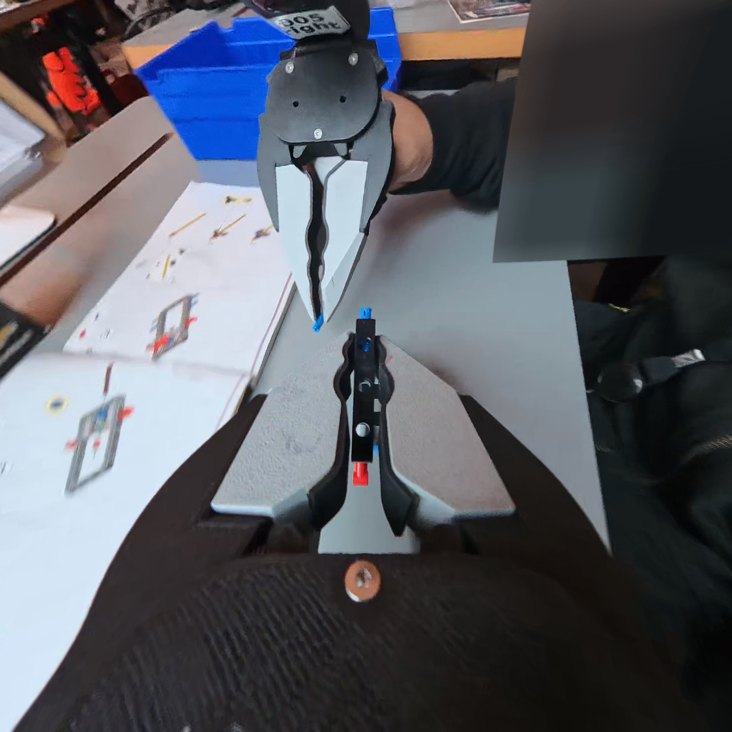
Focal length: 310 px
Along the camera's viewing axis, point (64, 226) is 15.4 inches out.
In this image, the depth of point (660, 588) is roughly 6.8 inches.
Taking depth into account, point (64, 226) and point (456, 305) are 19.5 inches apart.
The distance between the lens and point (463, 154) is 9.9 inches.
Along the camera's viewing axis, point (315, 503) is 2.7 inches out.
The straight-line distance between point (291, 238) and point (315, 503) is 7.3 inches.
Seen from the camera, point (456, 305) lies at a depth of 10.6 inches.
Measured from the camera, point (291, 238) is 8.1 inches away.
